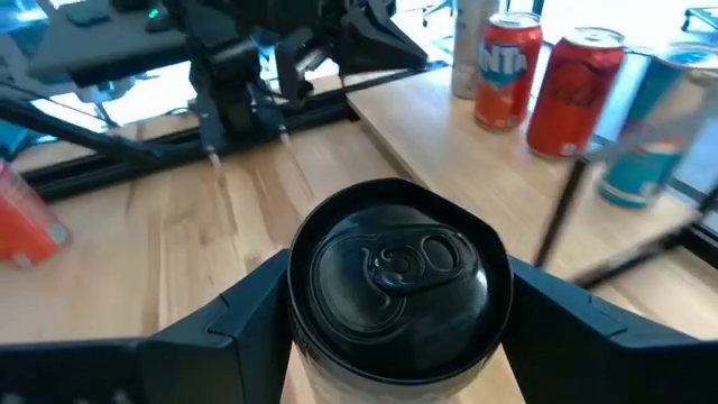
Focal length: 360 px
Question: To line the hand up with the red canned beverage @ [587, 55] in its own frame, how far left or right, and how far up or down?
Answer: To line the gripper up with the red canned beverage @ [587, 55] in its own frame, it should move 185 millimetres right and 66 millimetres up.

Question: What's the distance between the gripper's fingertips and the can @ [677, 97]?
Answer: About 283 millimetres from the can @ [677, 97].

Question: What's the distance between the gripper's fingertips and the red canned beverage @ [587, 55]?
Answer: About 318 millimetres from the red canned beverage @ [587, 55].

